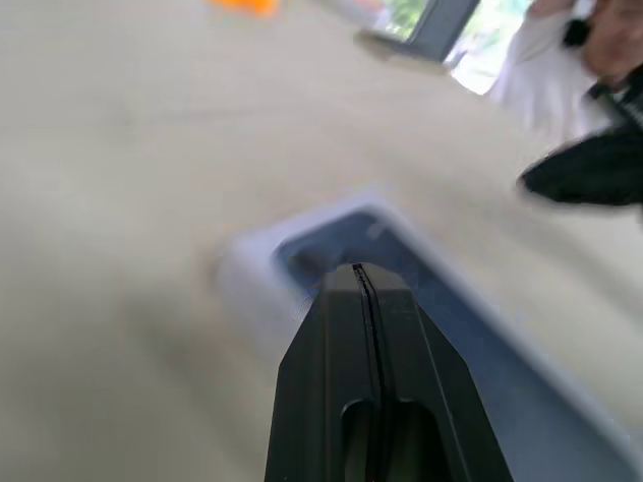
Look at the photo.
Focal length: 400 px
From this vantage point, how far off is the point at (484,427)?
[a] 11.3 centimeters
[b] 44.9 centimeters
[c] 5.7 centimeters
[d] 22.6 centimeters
c

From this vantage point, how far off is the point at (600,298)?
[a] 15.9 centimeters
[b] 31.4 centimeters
b

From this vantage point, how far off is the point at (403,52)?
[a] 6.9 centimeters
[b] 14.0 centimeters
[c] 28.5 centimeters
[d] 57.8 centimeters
d

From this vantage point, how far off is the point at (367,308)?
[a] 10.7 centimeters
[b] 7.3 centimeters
b

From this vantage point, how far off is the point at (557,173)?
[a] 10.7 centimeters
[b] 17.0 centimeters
b

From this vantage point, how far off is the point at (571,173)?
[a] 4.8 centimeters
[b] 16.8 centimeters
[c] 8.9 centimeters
b

